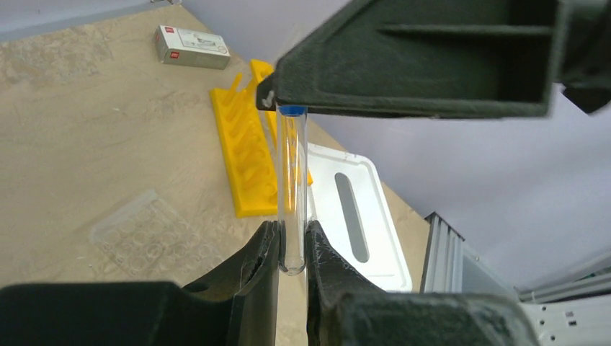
What's the distance from my viewpoint to point (189, 206)? (in centimeters) Answer in JSON. Answer: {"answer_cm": 40.5}
In this picture, how far from the camera is point (569, 169)? (in centimeters) Answer in JSON. Answer: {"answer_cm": 53.3}
Judge whether point (546, 167) lies more than 23 cm away from the camera. Answer in JSON. Answer: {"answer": true}
Say how far point (166, 69) is from point (569, 169). (in centimeters) Answer in JSON. Answer: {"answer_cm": 70.9}
Distance of point (541, 241) relative to point (189, 206)? (in centimeters) Answer in JSON. Answer: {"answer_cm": 68.5}
What's the camera depth reading for point (444, 228)? (in centimeters) Answer in JSON. Answer: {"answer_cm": 70.0}
